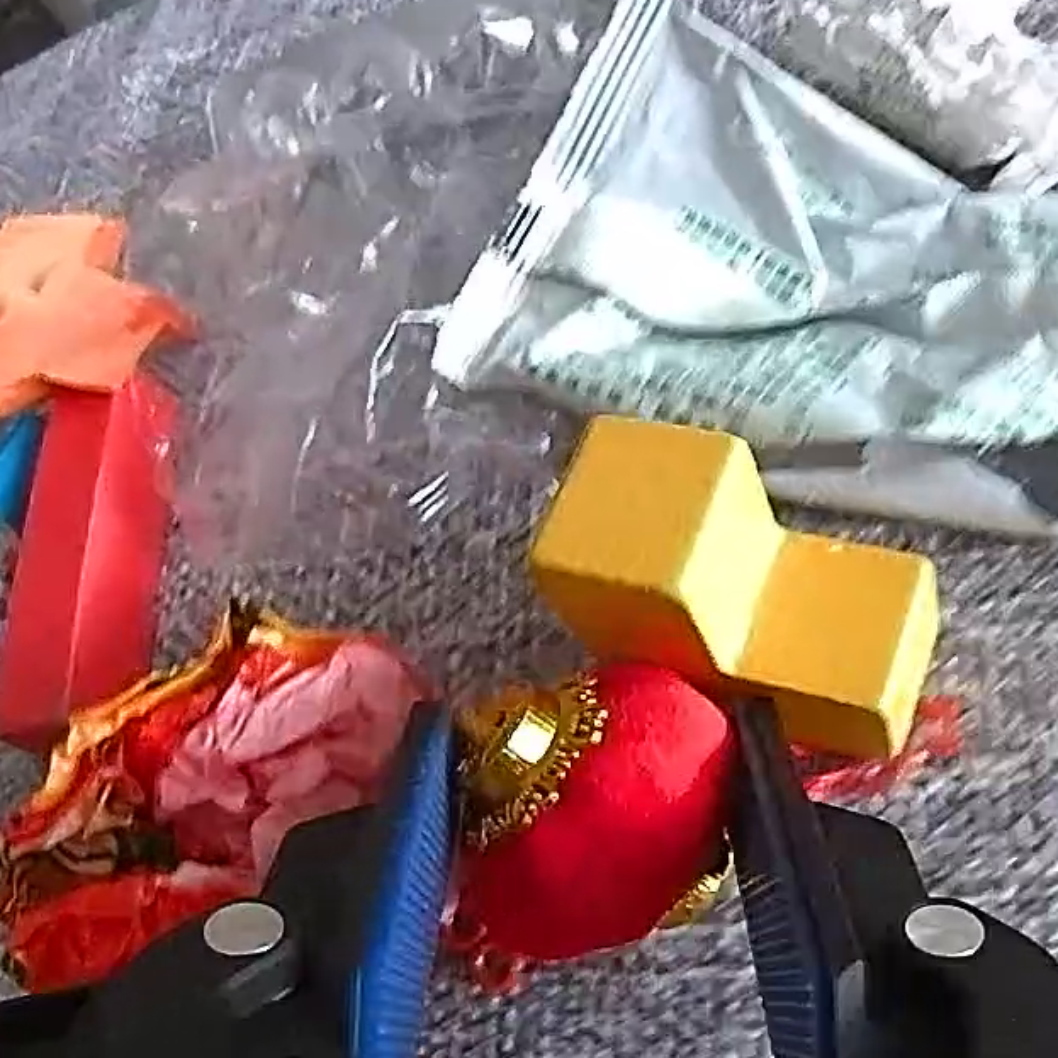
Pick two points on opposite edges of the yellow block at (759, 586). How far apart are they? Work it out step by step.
True size ≈ 4.7 cm
Edge pixels: (555, 499), (928, 659)
Apparent size = √((928 - 555)² + (659 - 499)²) = 406 px
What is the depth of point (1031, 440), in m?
0.126
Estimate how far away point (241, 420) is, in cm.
20.0
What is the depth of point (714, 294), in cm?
15.5
